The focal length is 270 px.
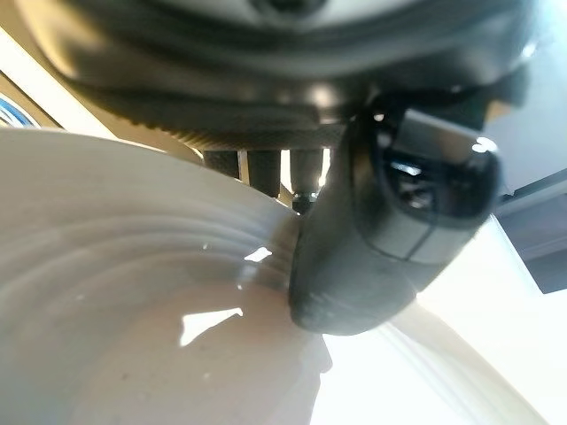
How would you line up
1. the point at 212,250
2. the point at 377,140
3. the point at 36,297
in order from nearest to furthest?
the point at 377,140 → the point at 36,297 → the point at 212,250

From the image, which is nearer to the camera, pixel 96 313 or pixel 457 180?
pixel 457 180

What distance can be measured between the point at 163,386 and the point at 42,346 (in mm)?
35

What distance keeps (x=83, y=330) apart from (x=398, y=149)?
0.330ft

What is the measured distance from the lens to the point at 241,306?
107mm

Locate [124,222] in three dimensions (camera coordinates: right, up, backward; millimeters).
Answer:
(-59, 0, -93)

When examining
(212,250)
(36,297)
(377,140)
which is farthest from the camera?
(212,250)

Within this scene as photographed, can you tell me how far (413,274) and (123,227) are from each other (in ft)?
0.303

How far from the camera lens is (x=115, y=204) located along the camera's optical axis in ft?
0.296

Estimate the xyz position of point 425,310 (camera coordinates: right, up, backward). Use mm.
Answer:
(61, -41, -128)

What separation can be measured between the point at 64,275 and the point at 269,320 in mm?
70

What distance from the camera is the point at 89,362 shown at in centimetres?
7.8

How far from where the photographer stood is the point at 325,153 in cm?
10.2

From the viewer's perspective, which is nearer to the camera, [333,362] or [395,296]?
[395,296]

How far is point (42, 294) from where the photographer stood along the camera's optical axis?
0.256ft

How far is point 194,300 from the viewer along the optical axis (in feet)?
0.332

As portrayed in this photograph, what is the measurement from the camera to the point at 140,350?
0.282 ft

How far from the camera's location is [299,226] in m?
0.110

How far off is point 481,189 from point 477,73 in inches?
0.81

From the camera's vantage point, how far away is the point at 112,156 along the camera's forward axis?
3.39 inches

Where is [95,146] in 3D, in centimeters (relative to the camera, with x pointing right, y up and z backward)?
(-6.2, 2.4, -8.3)

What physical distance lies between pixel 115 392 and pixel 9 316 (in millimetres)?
35
